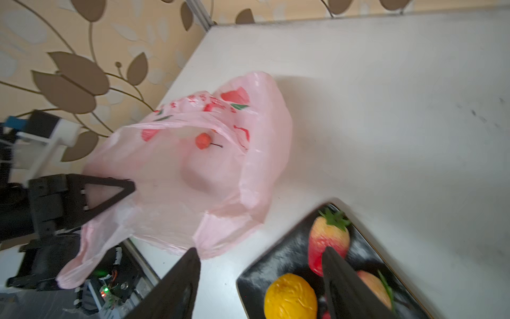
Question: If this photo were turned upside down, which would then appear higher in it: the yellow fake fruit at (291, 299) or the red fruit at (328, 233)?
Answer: the yellow fake fruit

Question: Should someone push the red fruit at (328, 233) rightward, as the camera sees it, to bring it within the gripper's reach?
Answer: no

